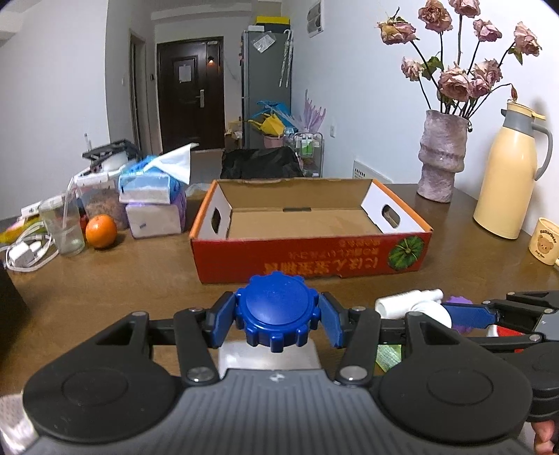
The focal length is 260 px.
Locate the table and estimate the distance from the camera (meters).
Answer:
[140, 280], 0.337 meters

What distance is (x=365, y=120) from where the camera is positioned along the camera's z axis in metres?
1.399

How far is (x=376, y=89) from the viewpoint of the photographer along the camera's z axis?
121.6cm

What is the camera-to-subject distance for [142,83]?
3.073 meters

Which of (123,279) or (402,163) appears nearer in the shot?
(123,279)

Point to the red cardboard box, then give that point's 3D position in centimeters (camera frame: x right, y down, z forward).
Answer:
[311,224], at (6.1, -1.7, 48.7)

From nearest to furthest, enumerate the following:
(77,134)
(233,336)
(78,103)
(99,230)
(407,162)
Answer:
(233,336), (99,230), (407,162), (78,103), (77,134)

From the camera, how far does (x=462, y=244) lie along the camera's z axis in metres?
0.428

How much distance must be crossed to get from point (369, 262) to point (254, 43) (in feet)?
9.746

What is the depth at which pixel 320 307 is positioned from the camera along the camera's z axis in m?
0.142

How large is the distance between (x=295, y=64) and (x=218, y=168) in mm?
1687

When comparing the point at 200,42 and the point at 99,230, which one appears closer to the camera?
the point at 99,230

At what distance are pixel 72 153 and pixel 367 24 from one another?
2.822m

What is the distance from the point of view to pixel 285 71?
2598 mm

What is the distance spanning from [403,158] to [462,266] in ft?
2.969

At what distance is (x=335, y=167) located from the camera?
188.0 cm

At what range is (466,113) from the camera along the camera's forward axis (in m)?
0.489

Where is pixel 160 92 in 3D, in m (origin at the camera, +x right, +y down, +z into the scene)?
(-2.040, -2.438, 3.713)

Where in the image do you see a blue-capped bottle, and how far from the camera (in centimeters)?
(278,310), 14.0 centimeters

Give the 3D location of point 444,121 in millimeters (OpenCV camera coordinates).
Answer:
(407, -274, 506)
